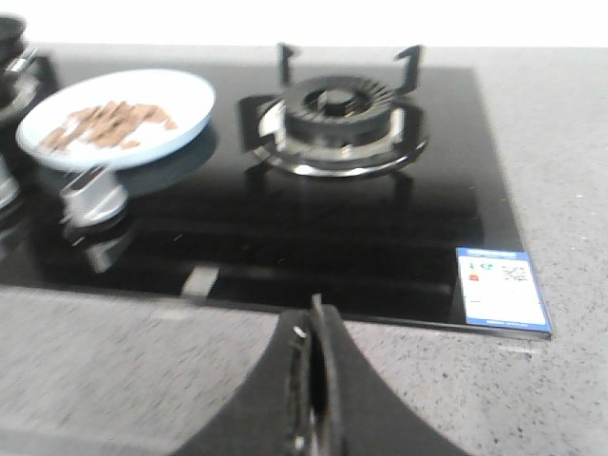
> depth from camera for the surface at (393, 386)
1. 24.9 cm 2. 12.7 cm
1
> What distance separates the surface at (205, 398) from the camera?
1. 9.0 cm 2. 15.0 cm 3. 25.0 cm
3
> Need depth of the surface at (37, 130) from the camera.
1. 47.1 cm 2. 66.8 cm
1
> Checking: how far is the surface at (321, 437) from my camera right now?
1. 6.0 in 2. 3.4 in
2
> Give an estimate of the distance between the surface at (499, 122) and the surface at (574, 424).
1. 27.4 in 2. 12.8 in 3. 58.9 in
2
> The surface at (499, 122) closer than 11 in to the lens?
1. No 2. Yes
1
